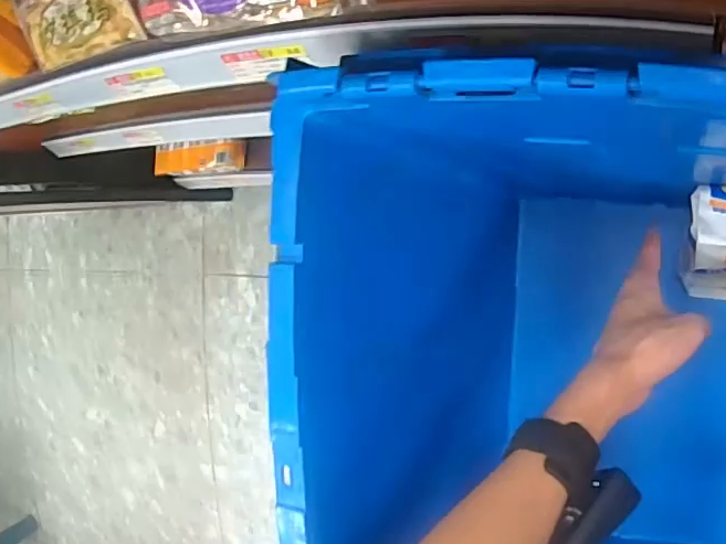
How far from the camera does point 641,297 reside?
404mm

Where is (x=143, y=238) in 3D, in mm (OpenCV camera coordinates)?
(-501, -89, 1475)

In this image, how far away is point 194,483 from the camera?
145.3cm

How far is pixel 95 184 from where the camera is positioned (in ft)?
3.866

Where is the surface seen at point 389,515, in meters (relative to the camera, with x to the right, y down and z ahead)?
(0.013, 0.155, 0.422)

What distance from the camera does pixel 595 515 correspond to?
366mm

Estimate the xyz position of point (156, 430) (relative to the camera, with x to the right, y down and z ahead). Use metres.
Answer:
(-0.494, 0.331, 1.496)

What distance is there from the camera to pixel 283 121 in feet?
1.099

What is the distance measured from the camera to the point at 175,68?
44.2cm

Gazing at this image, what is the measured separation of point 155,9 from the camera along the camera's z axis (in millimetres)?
368

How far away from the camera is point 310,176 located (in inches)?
13.46

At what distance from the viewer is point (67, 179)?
1140mm
